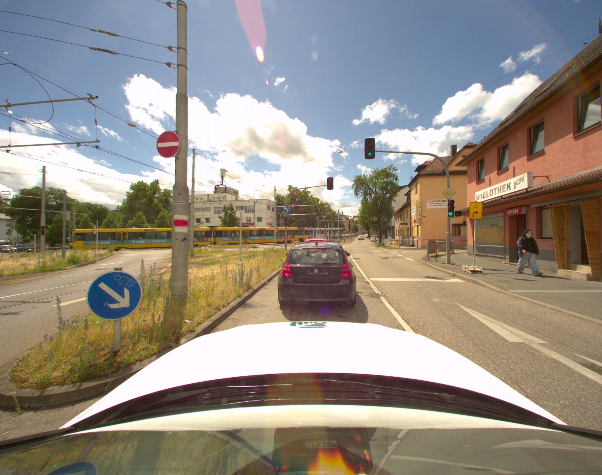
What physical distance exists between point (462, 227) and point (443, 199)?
12.1 ft

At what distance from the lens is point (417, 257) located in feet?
51.9

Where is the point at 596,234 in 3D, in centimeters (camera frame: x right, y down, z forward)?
(897, -5, 695)

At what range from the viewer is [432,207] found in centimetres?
2603

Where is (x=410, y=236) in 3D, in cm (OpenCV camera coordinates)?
(1417, 11, 3020)

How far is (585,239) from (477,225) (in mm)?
7411

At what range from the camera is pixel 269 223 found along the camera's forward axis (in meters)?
69.2

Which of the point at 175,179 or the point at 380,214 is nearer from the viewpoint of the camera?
the point at 175,179

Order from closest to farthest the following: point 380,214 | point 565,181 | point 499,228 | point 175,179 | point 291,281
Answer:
point 291,281
point 175,179
point 565,181
point 499,228
point 380,214

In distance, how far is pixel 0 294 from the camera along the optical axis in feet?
21.6

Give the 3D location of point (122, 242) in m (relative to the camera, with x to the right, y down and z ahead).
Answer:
(-27.79, 0.96, 34.22)

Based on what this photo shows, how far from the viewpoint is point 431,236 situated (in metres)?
26.0

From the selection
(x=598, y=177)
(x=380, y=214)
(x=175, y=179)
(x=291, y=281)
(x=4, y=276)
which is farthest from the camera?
(x=380, y=214)

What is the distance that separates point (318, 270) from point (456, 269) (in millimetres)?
7457

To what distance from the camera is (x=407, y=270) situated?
9902 mm

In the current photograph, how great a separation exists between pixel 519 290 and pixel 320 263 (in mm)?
5695

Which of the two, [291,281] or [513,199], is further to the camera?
[513,199]

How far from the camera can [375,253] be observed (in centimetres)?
1974

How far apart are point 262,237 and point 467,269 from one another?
3904 centimetres

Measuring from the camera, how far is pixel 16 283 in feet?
26.3

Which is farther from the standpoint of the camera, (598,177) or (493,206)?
(493,206)

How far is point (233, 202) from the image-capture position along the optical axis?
72.0 meters

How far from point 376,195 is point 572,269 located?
2920cm
